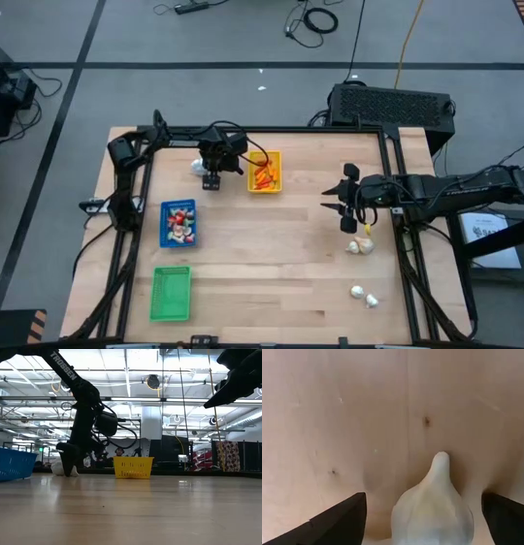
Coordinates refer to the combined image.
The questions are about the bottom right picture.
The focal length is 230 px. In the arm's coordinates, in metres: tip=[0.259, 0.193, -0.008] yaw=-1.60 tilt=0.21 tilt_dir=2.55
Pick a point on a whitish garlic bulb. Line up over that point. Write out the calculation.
Whitish garlic bulb: pixel (432, 517)
Going straight down, the gripper lands at: (429, 505)
Offset right in the picture ~ 0.002 m
Offset up in the picture ~ 0.012 m (as if seen from straight overhead; perspective puts the point's pixel below the landing spot)
Picture right, in the arm's axes = (cos(yaw), sin(yaw)) = (cos(-1.60), sin(-1.60)) = (-0.029, -1.000)
Picture up, in the arm's axes = (-sin(yaw), cos(yaw)) = (1.000, -0.029)
Move = offset right * picture right + offset up * picture up = 0.002 * (-0.029, -1.000) + 0.012 * (1.000, -0.029) = (0.012, -0.002) m
New position = tip + move = (0.259, 0.193) + (0.012, -0.002) = (0.271, 0.191) m
Distance to move = sqrt(0.012**2 + (-0.002)**2) = 0.012 m
Already lined up (within 0.02 m)? 0.012 < 0.02, so yes
